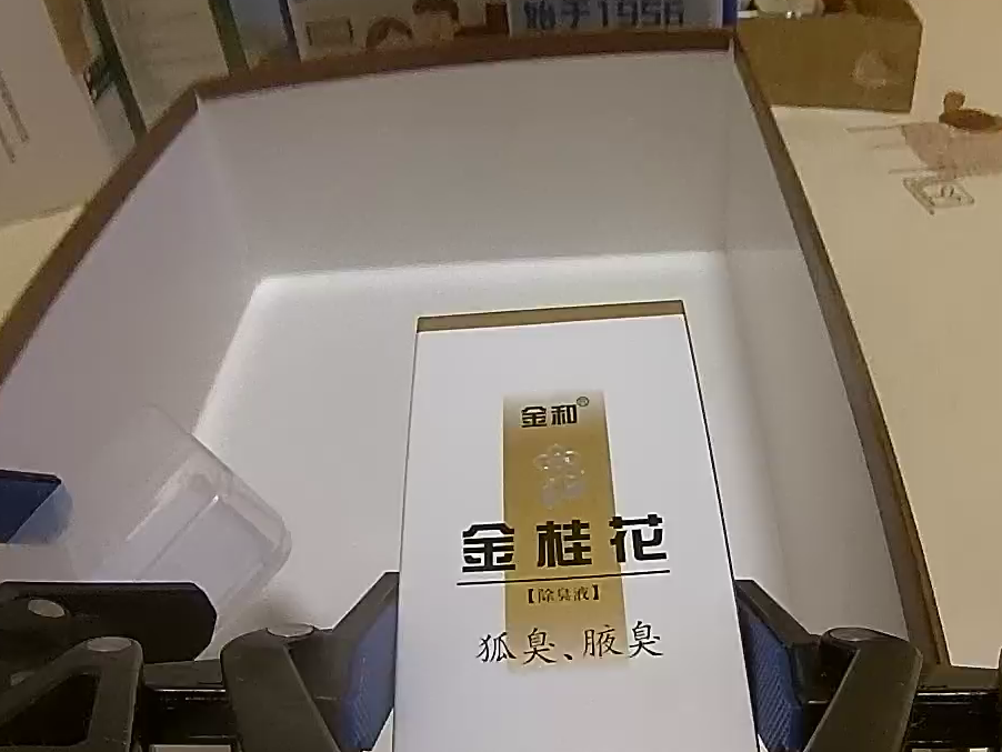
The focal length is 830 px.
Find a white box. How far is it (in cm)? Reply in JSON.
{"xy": [19, 101], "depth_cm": 44.0}
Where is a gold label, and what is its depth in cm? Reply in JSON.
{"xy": [562, 588], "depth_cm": 12.4}
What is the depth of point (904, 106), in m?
0.492
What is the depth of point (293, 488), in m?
0.315
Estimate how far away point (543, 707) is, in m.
0.112
